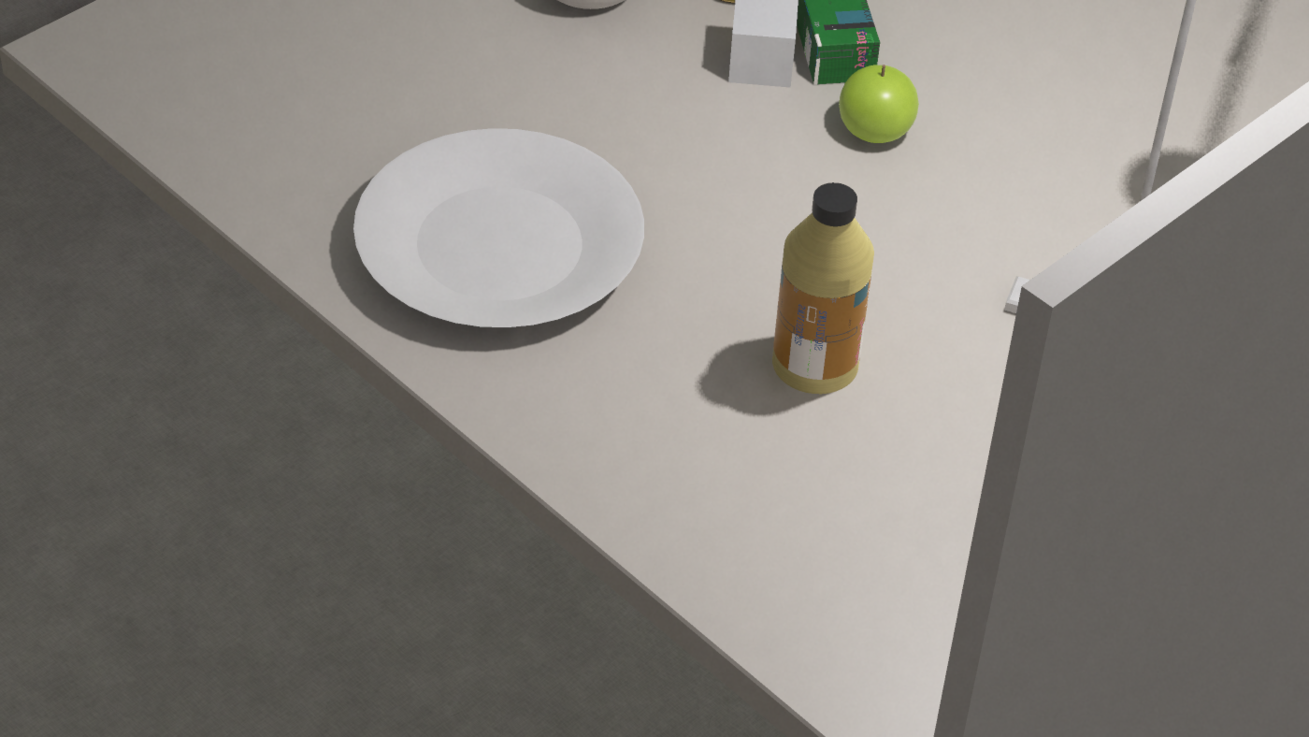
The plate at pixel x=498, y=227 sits 7ft from the camera.
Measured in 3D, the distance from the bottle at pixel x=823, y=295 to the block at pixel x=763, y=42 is 1ft.
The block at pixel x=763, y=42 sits 7ft from the camera.
